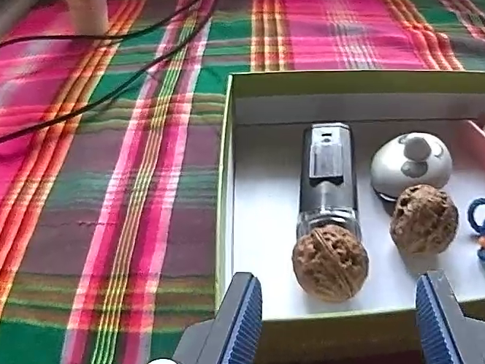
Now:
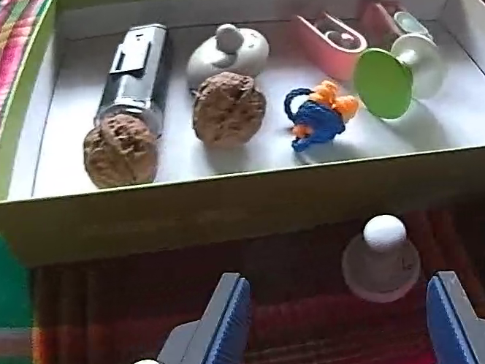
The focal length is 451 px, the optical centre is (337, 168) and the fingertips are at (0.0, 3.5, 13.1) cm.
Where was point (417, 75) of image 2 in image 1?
out of view
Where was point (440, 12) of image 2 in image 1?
out of view
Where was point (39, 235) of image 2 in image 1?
[274, 347]
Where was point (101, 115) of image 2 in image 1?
[306, 222]
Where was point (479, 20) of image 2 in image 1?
out of view
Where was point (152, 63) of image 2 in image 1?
[347, 170]
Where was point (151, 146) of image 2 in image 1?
[365, 259]
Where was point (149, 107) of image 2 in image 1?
[356, 219]
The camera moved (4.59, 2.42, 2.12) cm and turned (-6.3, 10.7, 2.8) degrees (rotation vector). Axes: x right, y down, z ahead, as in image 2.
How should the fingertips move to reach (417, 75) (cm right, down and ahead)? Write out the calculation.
Match in image 1: out of view, so can't triangulate
Depth by eye: about 20.2 cm
Right of the camera: about 3.7 cm
Down from the camera: about -4.3 cm
From the fingertips = (right, down, depth) - fingertips = (3.7, -4.3, 20.2) - (0.0, 3.5, 13.1) = (3.7, -7.8, 7.1) cm
Would the fingertips close on that exact spot? no
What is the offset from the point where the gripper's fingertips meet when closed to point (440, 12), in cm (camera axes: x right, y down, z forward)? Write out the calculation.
Match in image 1: out of view, so can't triangulate
Depth by eye: about 28.2 cm
Right of the camera: about 6.9 cm
Down from the camera: about -10.4 cm
From the fingertips = (right, down, depth) - fingertips = (6.9, -10.4, 28.2) - (0.0, 3.5, 13.1) = (6.9, -13.9, 15.1) cm
Would the fingertips close on that exact spot? no
